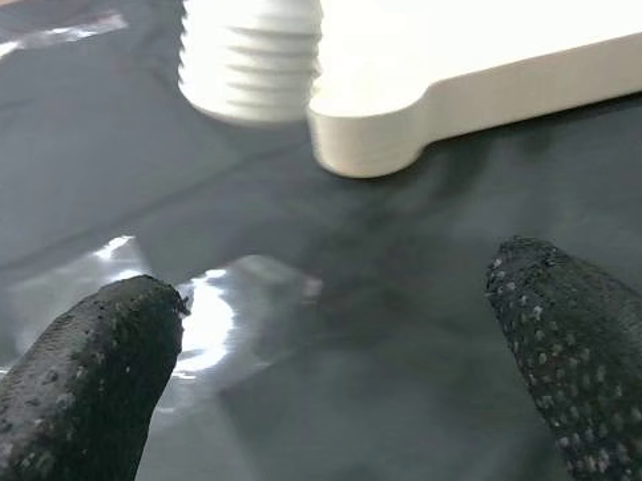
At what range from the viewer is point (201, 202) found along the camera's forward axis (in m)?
0.283

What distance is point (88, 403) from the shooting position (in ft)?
0.206

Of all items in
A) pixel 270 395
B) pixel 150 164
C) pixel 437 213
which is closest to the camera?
pixel 270 395

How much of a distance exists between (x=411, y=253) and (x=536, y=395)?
15.7 centimetres

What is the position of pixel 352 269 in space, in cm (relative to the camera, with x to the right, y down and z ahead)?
(1.4, 1.3, 23.8)

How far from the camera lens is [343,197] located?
10.70 inches

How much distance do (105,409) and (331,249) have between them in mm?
186

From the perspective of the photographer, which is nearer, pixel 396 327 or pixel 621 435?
pixel 621 435

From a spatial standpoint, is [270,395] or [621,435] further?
[270,395]

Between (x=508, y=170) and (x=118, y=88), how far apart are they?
28.8 centimetres

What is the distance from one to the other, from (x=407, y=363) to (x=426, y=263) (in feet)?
0.165

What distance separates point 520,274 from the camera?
91mm

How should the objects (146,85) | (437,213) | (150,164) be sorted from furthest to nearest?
1. (146,85)
2. (150,164)
3. (437,213)

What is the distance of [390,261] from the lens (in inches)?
9.41

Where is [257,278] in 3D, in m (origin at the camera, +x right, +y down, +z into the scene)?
(-0.028, 0.017, 0.237)

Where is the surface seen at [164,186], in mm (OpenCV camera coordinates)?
(-88, -30, 297)

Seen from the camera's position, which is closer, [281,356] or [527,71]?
[281,356]

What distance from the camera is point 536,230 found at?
24.1 cm

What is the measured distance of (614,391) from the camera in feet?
0.224

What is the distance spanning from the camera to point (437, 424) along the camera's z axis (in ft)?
0.603

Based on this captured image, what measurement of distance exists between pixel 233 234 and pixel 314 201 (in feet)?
0.146

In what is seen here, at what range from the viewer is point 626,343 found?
2.69 inches
